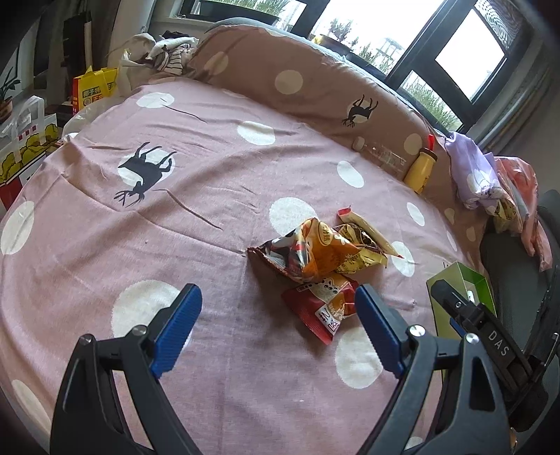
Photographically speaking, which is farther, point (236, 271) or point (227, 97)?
point (227, 97)

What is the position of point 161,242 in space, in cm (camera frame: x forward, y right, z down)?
(17.5, -10.9, 1.2)

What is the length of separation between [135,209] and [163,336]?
5.89 inches

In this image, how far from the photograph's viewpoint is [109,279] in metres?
0.13

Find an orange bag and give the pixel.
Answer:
[315, 250]

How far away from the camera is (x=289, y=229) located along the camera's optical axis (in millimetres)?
253

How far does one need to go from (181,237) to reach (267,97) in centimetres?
44.0

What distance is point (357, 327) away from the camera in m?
0.21

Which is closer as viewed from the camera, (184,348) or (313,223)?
(184,348)

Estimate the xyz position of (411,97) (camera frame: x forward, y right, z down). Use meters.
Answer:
(0.964, 0.808, -0.817)

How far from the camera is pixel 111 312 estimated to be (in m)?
0.12

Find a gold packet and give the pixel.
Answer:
[360, 241]

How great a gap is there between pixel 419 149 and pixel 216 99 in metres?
0.57

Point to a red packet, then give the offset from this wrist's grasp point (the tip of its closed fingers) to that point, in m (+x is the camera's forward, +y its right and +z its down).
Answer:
[324,302], offset (0.059, 0.041, 0.033)

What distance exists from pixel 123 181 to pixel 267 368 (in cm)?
23.5

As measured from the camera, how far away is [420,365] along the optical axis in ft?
0.17

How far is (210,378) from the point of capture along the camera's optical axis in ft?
0.42

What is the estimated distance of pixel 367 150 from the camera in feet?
1.67

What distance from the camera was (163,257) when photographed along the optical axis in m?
0.17

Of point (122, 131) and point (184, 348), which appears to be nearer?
point (184, 348)
